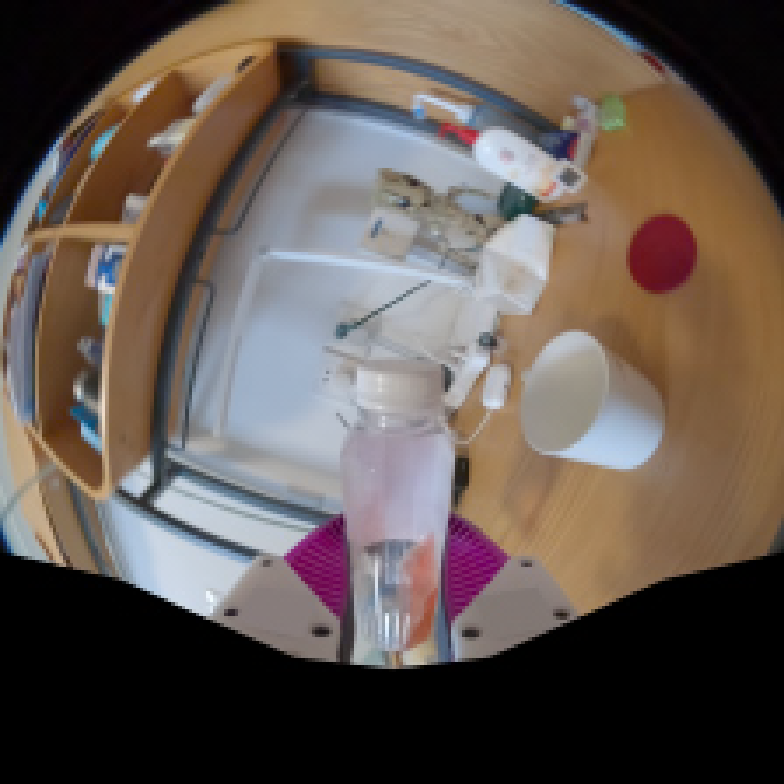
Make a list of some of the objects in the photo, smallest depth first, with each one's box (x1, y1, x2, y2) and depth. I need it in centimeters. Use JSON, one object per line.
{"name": "white cup", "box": [522, 332, 665, 469], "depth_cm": 17.6}
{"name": "white plastic bottle", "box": [441, 122, 588, 203], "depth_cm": 28.9}
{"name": "white power adapter", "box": [483, 364, 511, 410], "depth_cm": 36.6}
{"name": "green object", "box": [497, 182, 539, 220], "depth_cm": 39.6}

